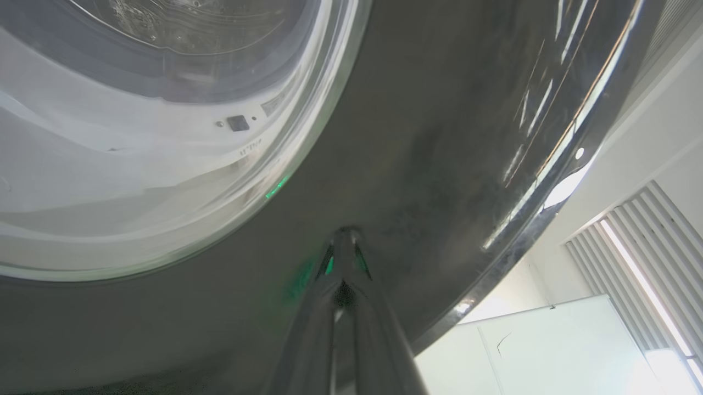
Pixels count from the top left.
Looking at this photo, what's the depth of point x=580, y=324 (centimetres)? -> About 118.4cm from the camera.
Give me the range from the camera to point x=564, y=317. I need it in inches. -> 47.1in.
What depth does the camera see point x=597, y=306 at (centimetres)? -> I'd say 122.4cm.
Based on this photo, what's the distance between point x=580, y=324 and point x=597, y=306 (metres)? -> Around 0.140m.
